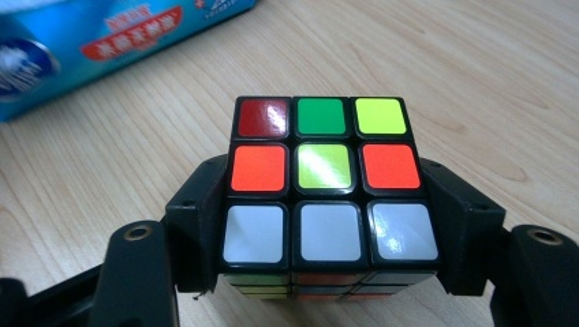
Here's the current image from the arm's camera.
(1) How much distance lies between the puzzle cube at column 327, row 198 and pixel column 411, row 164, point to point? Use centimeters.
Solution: roughly 2.9 cm
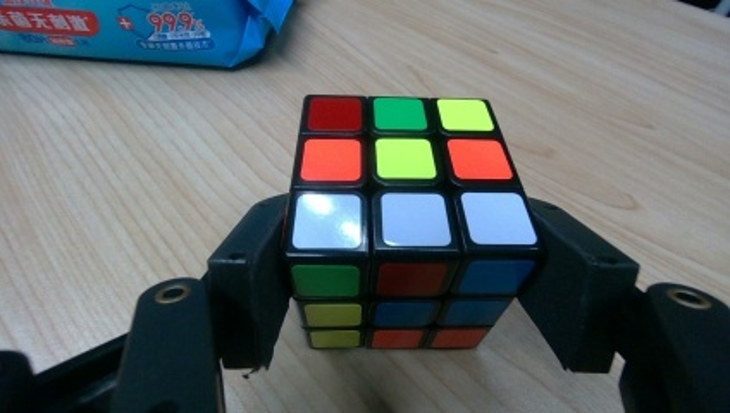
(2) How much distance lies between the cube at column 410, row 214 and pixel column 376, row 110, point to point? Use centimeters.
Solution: roughly 3.3 cm
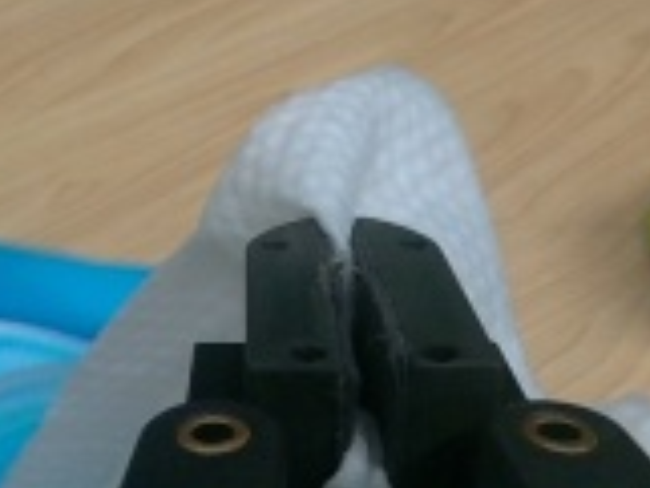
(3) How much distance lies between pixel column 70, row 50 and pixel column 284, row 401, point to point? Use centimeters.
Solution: roughly 32.8 cm
